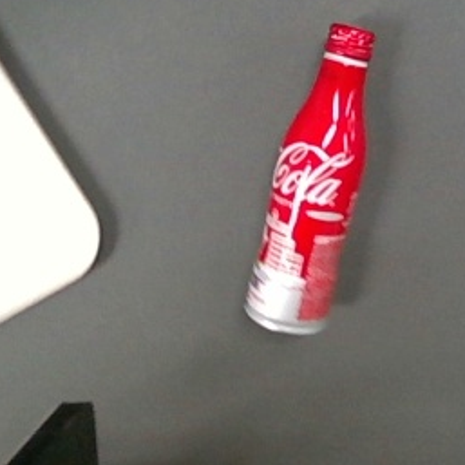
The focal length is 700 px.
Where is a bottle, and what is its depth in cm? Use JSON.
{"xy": [319, 167], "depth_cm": 39.6}
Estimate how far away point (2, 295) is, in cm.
46.9
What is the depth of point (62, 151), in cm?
45.2
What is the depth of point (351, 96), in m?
0.398
